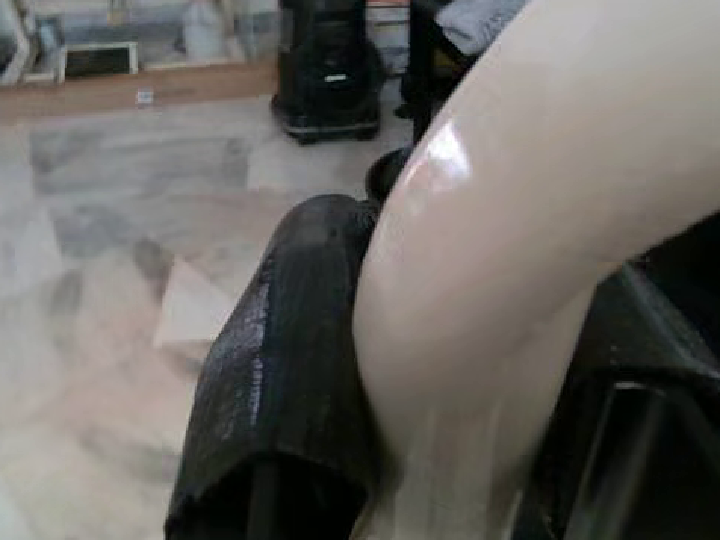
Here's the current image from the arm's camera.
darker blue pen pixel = darker blue pen not found
d(point (x=61, y=306), the cream curved dustpan handle located at (x=552, y=179)) = 129.5 cm
